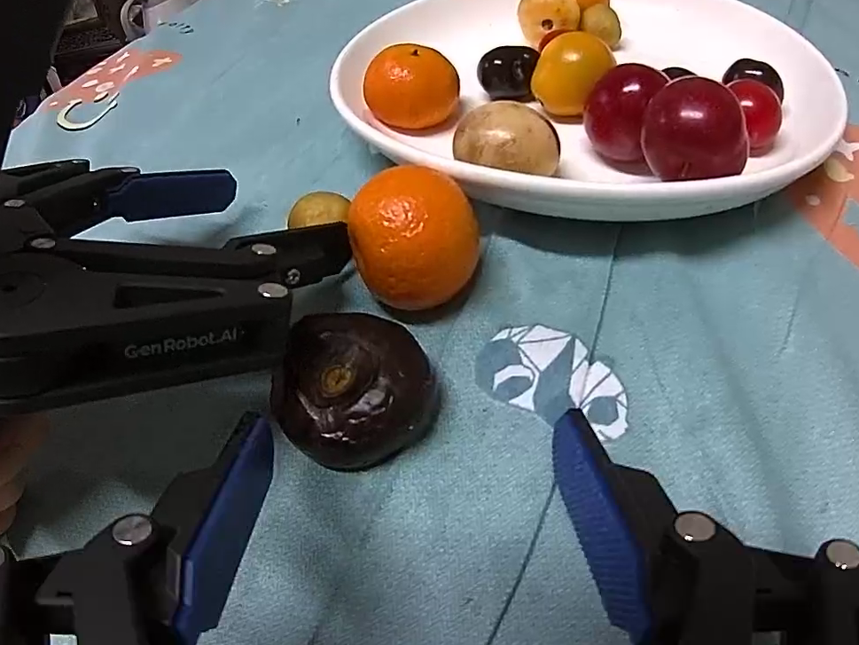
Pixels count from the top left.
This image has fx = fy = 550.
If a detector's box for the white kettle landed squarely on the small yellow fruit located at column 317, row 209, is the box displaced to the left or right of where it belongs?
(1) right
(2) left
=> (1)
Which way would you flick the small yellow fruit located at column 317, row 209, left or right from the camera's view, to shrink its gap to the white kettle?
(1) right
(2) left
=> (2)
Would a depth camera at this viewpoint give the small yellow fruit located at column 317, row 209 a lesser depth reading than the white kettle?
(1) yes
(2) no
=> (1)
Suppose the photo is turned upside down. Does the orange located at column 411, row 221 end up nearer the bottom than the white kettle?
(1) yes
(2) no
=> (2)
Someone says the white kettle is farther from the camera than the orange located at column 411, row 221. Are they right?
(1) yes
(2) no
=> (1)
